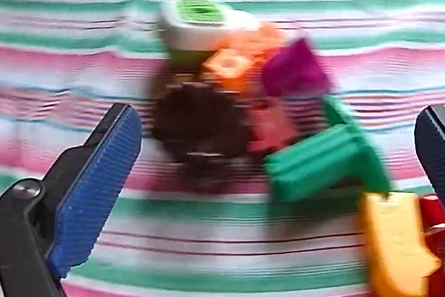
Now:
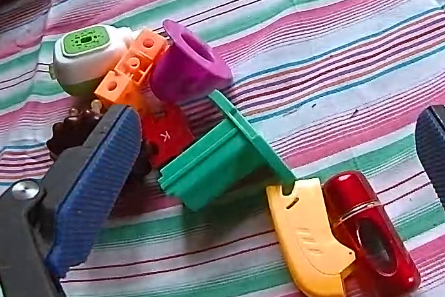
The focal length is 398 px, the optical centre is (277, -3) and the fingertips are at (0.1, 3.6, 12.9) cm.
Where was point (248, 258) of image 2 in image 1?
[327, 255]
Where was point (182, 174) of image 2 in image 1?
[297, 164]
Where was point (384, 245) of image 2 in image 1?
out of view
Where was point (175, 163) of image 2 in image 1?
[289, 152]
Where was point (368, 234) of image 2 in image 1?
out of view
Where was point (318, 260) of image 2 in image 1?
[408, 263]
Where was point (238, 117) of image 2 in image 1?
[354, 125]
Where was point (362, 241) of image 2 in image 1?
[444, 253]
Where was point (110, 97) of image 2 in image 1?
[224, 73]
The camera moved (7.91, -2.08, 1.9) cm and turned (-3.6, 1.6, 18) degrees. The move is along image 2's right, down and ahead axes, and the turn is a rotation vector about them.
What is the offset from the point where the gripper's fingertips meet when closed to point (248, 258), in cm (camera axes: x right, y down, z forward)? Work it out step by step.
Same point in image 1: (327, 255)
Lens distortion: too large to triangulate
Depth by eye ≈ 17.7 cm
Right of the camera ≈ -1.5 cm
Down from the camera ≈ 13.8 cm
From the fingertips = (right, down, depth) - fingertips = (-1.5, 13.8, 17.7) - (0.1, 3.6, 12.9) = (-1.6, 10.2, 4.8) cm
Would the fingertips close on that exact spot? no
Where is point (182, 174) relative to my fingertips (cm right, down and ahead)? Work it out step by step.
Same point in image 1: (297, 164)
Lens distortion: too large to triangulate
Depth by eye ≈ 18.8 cm
Right of the camera ≈ -4.9 cm
Down from the camera ≈ 9.2 cm
From the fingertips = (right, down, depth) - fingertips = (-4.9, 9.2, 18.8) - (0.1, 3.6, 12.9) = (-5.0, 5.6, 5.9) cm
Would the fingertips close on that exact spot? no
